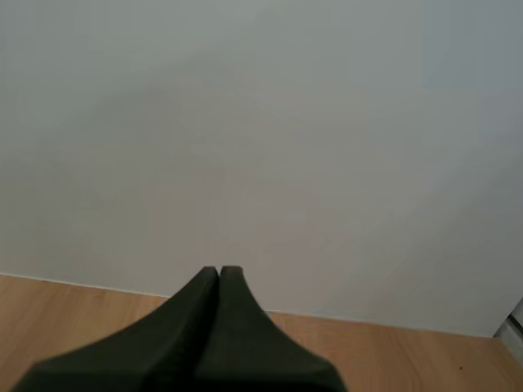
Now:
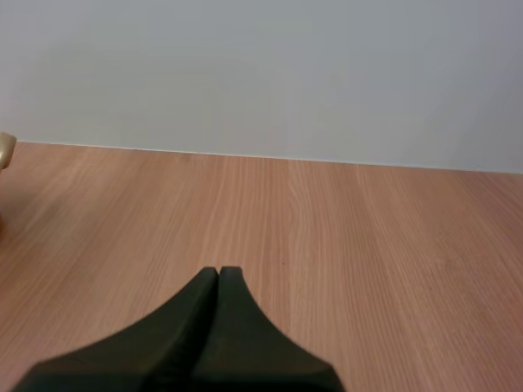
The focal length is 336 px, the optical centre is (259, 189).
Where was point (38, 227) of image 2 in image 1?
out of view
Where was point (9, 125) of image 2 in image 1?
out of view
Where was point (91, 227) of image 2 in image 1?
out of view
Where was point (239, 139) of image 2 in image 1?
hidden
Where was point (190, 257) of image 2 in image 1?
out of view
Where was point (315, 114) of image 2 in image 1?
hidden
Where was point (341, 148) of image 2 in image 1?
hidden
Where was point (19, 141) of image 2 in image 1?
out of view
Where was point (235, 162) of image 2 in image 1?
hidden
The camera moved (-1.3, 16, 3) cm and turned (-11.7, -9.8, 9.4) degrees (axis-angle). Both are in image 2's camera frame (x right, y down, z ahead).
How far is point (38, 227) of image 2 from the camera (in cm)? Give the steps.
In image 1: out of view, so can't triangulate
Estimated depth ≈ 31.4 cm
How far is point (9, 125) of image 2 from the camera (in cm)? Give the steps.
In image 1: out of view, so can't triangulate
Estimated depth ≈ 42.6 cm
